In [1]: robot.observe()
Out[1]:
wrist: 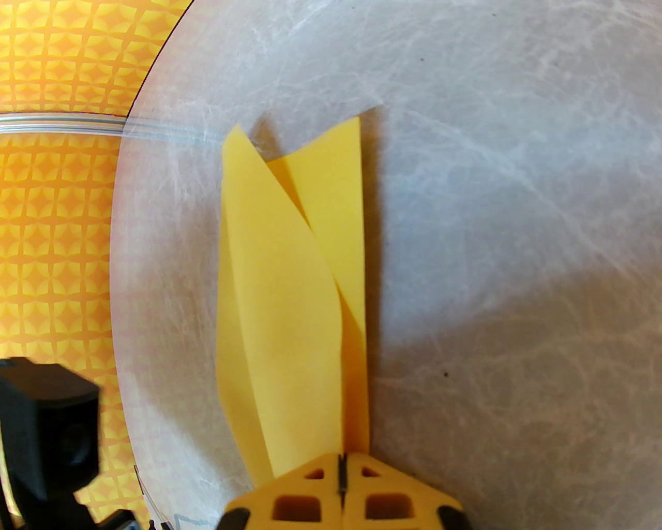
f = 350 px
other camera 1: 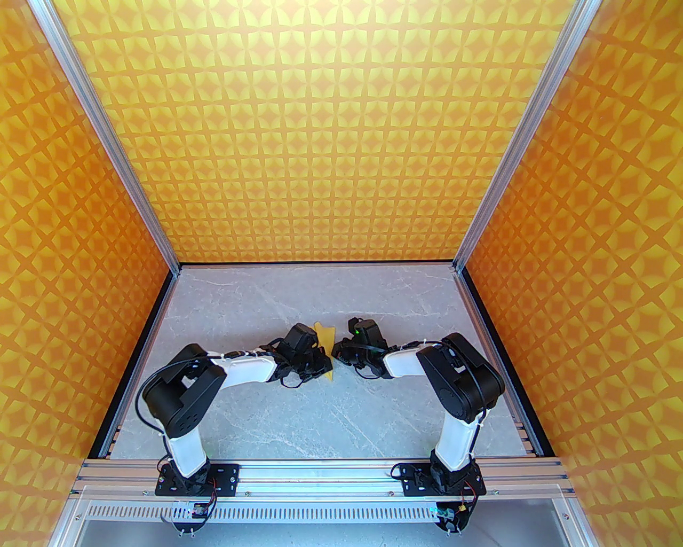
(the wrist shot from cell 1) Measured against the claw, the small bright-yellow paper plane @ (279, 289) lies left.
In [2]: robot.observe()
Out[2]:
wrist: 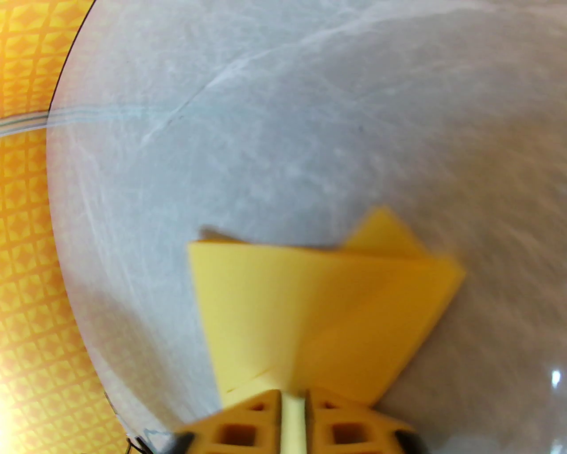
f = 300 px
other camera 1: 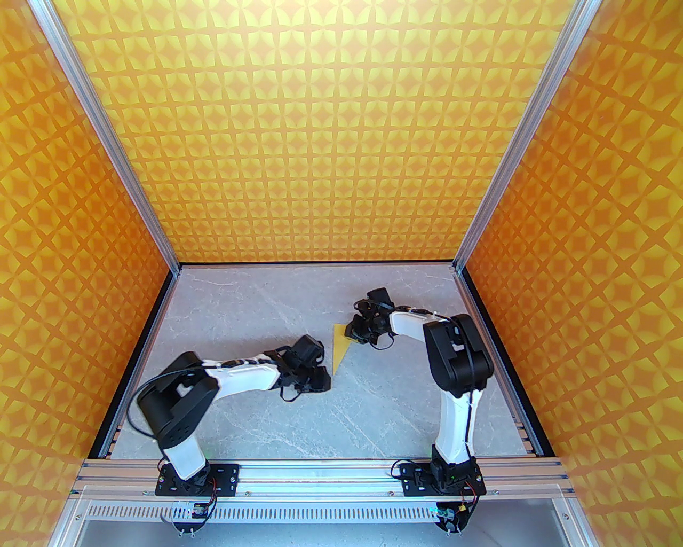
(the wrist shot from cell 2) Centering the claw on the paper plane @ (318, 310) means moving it 6 mm to the right and 33 mm up.
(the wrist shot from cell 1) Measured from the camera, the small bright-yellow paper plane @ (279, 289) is 109 mm away.
